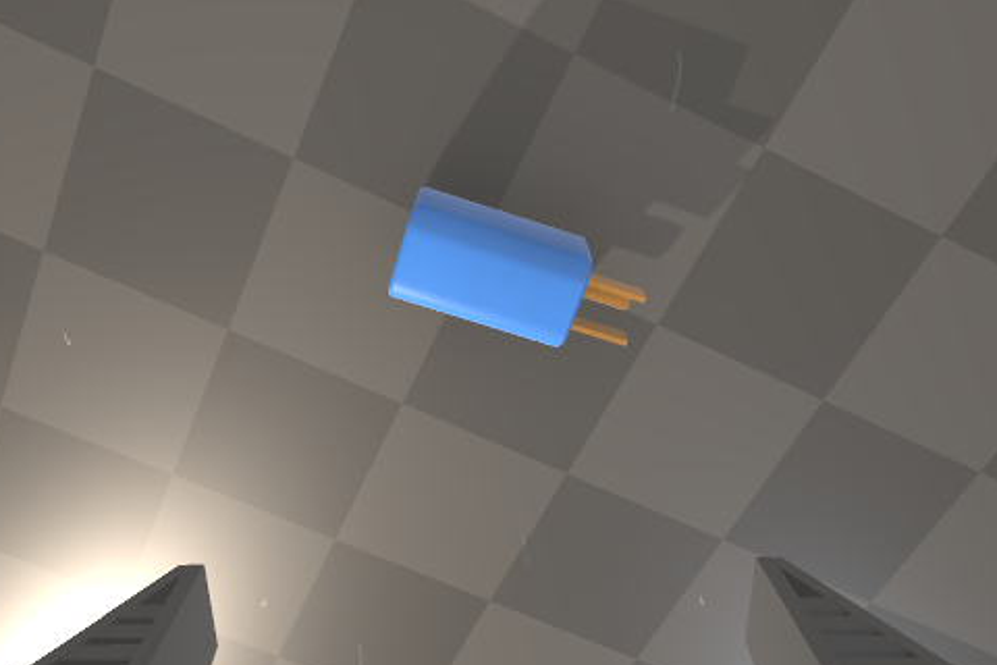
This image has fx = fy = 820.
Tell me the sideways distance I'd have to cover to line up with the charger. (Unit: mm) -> 6 right
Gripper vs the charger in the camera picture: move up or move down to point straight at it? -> up
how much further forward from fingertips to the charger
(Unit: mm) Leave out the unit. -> 98
